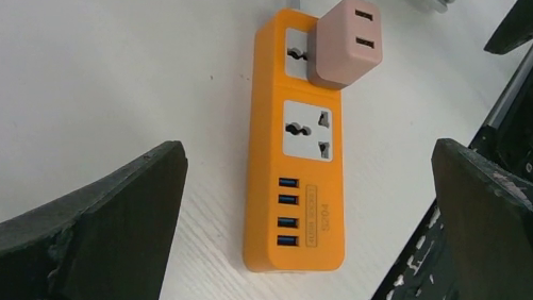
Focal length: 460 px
Operator: If you could just squeeze the free white outlet at (x=305, y=117) through an opening, would the orange socket strip at (x=293, y=202) make it through that same opening?
Robot: No.
Operator: Would it be wrong to call the free white outlet at (x=305, y=117) the smaller one compared with the orange socket strip at (x=293, y=202)?
Robot: No.
